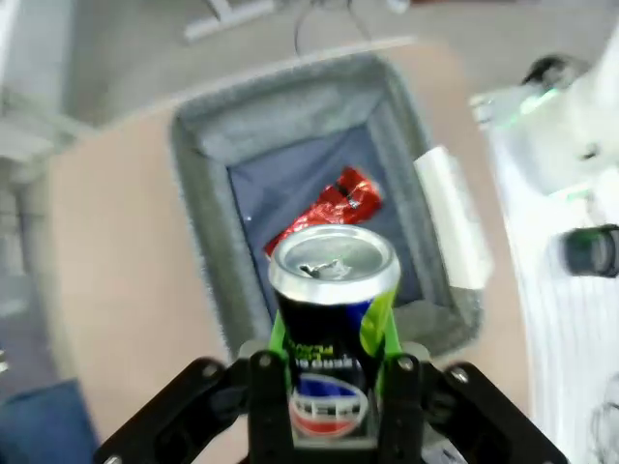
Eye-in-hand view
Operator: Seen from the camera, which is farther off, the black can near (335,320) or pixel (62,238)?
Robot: pixel (62,238)
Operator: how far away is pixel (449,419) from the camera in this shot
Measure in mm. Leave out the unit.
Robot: 103
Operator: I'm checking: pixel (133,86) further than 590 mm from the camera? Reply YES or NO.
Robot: YES
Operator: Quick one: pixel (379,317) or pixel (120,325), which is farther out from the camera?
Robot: pixel (120,325)
